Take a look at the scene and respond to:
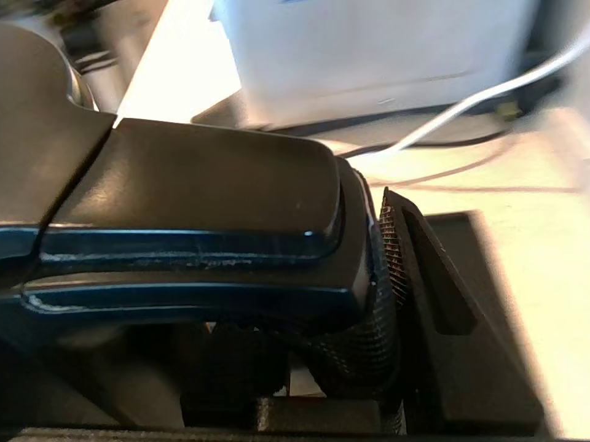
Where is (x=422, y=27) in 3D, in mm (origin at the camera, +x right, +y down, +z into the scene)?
(144, -218, 440)

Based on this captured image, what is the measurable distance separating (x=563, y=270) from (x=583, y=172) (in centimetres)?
11.9

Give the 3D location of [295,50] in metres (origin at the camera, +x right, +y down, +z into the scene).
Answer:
(0.002, -0.193, 0.448)

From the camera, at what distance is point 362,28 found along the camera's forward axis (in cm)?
43.6

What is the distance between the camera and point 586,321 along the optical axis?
0.323m

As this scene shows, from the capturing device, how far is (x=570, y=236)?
14.88 inches

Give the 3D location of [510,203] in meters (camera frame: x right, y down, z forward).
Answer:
(0.229, -0.019, 0.412)

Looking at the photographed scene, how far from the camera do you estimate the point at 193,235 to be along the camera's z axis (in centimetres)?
6.0

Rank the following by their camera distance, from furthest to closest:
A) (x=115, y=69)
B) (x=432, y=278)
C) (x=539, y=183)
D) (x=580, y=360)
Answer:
1. (x=115, y=69)
2. (x=539, y=183)
3. (x=580, y=360)
4. (x=432, y=278)

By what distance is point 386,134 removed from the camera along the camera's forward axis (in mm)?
500

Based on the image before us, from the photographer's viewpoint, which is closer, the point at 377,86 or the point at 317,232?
the point at 317,232

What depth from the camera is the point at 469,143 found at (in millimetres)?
470

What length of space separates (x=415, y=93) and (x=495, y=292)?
27.3 cm

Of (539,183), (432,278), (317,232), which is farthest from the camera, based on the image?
(539,183)

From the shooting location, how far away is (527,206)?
0.407m

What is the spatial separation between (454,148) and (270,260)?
458 mm

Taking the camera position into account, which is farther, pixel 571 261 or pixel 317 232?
pixel 571 261

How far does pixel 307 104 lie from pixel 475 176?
8.60 inches

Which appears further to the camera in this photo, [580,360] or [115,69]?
[115,69]

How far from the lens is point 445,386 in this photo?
0.066 m

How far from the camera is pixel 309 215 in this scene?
6.5 cm

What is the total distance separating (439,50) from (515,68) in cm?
10.4

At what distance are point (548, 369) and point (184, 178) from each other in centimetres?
34.7
